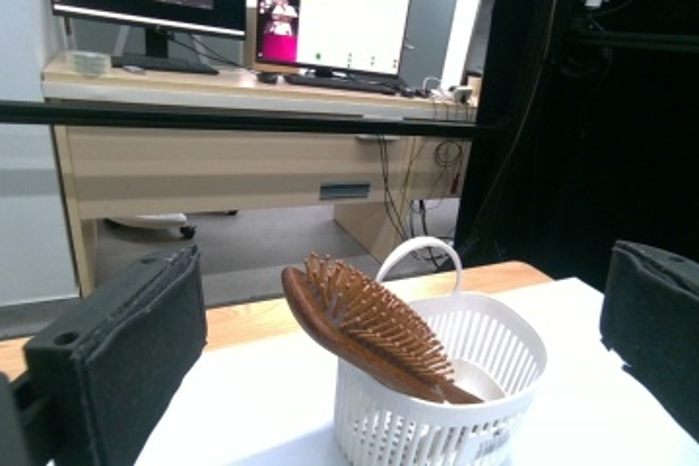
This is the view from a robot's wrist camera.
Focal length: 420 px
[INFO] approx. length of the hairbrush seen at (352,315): 4.9 inches
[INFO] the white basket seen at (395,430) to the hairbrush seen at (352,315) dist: 3.7 inches
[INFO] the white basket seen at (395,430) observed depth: 10.5 inches
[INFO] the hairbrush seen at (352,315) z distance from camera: 9.0 inches
